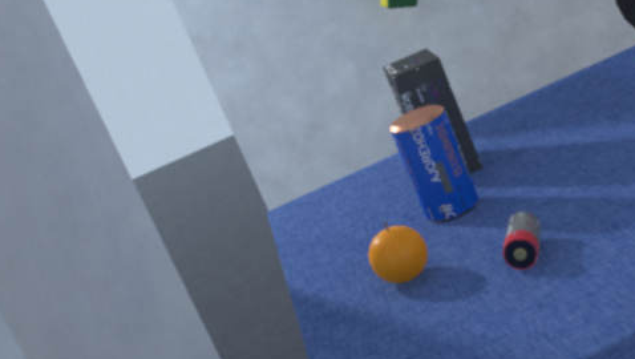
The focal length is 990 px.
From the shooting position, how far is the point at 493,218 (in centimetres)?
107.0

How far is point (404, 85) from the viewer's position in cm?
120.2

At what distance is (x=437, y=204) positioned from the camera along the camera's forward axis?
111.0 cm

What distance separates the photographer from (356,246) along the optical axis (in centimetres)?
116.7

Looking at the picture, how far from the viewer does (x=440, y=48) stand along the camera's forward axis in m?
1.79

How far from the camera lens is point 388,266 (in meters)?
0.99

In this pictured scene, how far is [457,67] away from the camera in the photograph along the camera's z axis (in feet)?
5.90

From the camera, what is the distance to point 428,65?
119.7 cm
